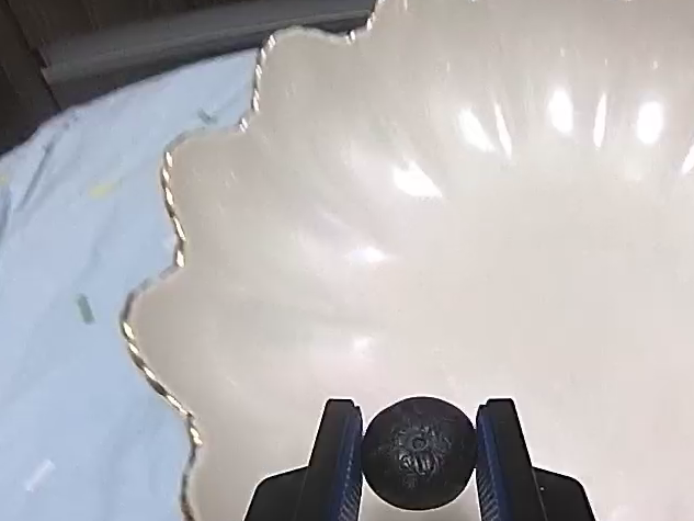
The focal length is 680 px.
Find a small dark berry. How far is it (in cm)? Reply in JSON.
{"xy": [417, 453], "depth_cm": 11.5}
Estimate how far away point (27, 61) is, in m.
0.464
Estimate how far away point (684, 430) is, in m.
0.213
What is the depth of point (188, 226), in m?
0.206
